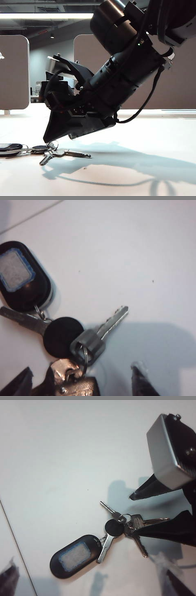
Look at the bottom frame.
How far must the jaws travel forward to reach the level of the black fob @ (75, 556) in mm? Leave out the unit.
Answer: 103
Should the hand be moved left or right to match up with the black fob @ (75, 556)?
Answer: left
